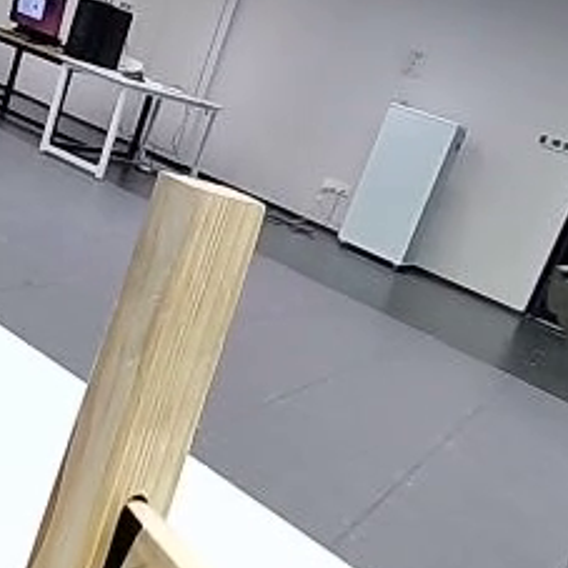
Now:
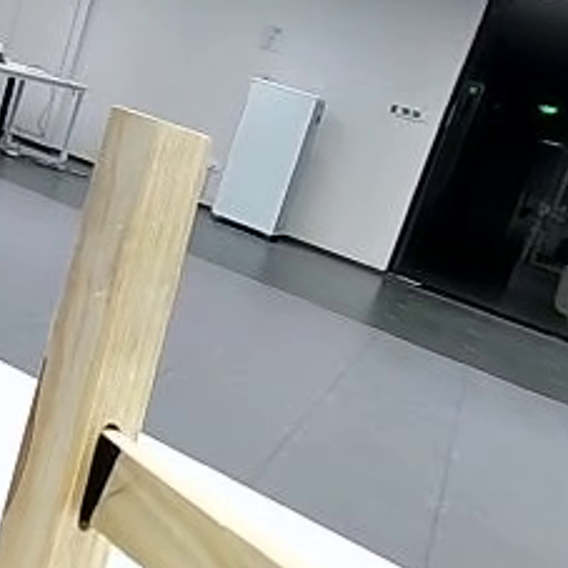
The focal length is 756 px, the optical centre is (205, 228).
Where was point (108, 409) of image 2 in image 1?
[136, 480]
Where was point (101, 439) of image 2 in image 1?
[125, 510]
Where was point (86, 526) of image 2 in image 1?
out of view
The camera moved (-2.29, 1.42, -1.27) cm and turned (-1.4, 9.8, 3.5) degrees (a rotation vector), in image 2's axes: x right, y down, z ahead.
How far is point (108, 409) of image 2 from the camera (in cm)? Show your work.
Same point in image 1: (136, 480)
Lens distortion: small
Without the rotation = (136, 480) rotated by (1.4, -9.8, -3.5) degrees = (19, 474)
Shift in x = 19 - 108 = -89 px
Pixels from centre = 19 - 205 = -186 px
Depth = (focal length * move right - pixels from centre * move ahead) / shift = (756 * (-2.29) - (-186) * (-1.27)) / (-89) = (-1731.24 - 236.22) / (-89) = -1967.46 / (-89) = 22.1 cm
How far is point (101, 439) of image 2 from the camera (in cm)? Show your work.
Same point in image 1: (125, 510)
Lens distortion: small
Without the rotation = (125, 510) rotated by (1.4, -9.8, -3.5) degrees = (9, 506)
Shift in x = 9 - 101 = -92 px
Pixels from centre = 9 - 205 = -196 px
Depth = (focal length * move right - pixels from centre * move ahead) / shift = (756 * (-2.29) - (-196) * (-1.27)) / (-92) = (-1731.24 - 248.92) / (-92) = -1980.16 / (-92) = 21.5 cm
